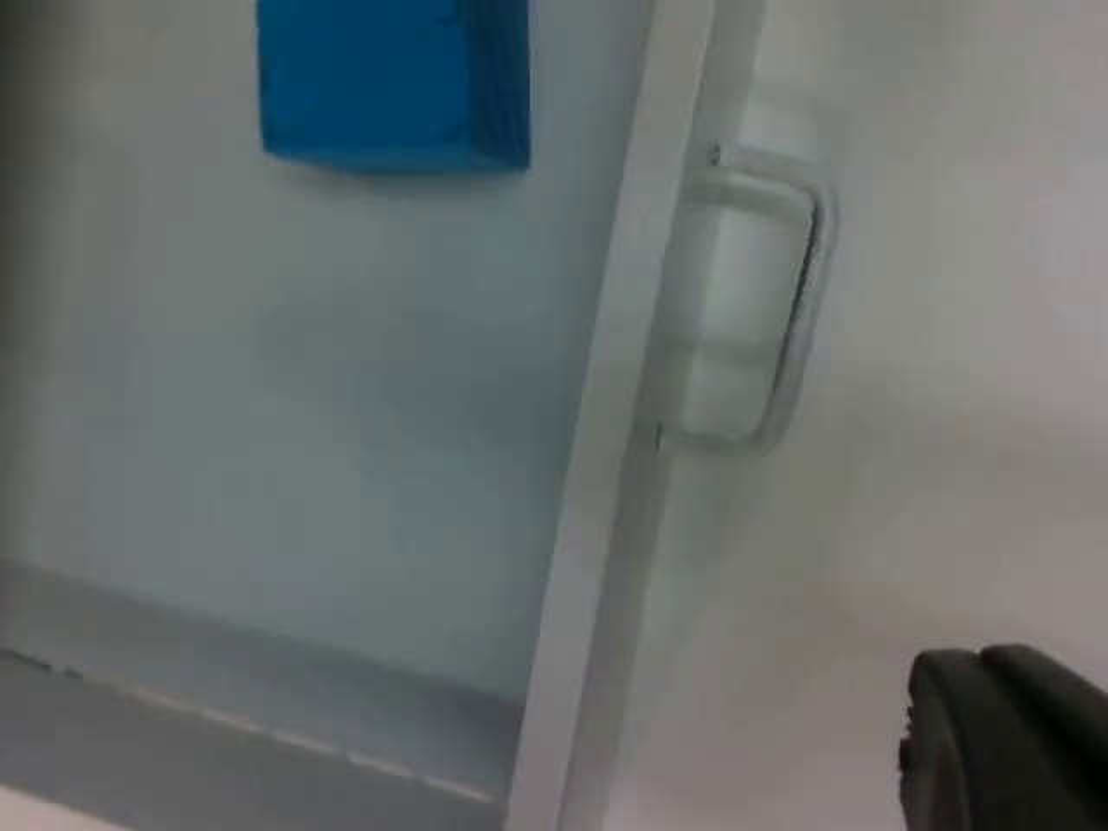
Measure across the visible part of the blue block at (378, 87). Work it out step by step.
Physical size ≈ 6.9 cm
Edge pixels: (260, 87), (528, 87)
Size in pixels = 528 - 260 = 268 px
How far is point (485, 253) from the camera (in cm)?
29.8
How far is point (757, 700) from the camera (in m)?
0.279
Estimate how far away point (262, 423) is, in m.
0.329
